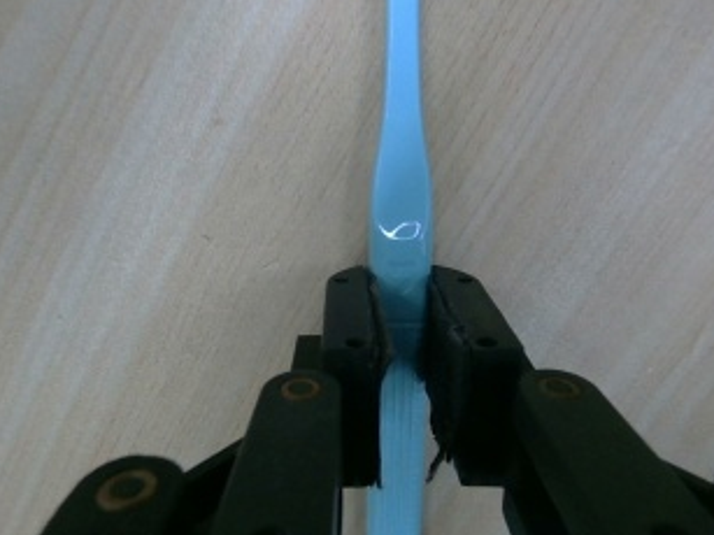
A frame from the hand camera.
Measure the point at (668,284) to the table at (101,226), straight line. 4.9 inches.
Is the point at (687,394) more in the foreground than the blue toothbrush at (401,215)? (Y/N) N.
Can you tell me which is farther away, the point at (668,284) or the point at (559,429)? The point at (668,284).
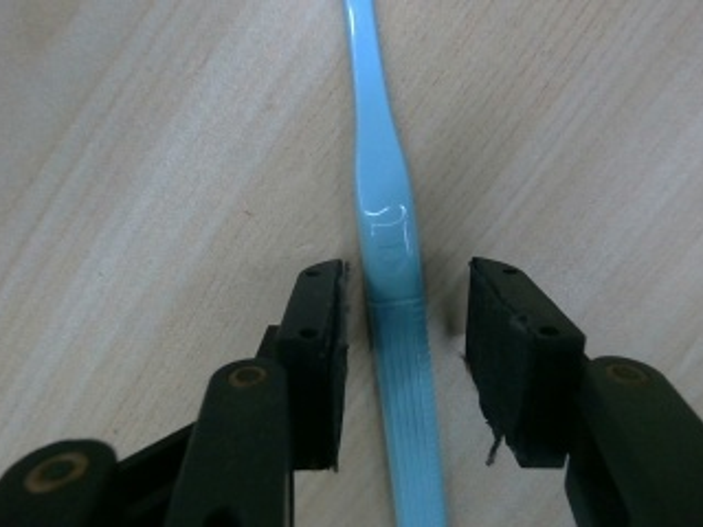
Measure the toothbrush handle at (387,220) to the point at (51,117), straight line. 3.0 inches.
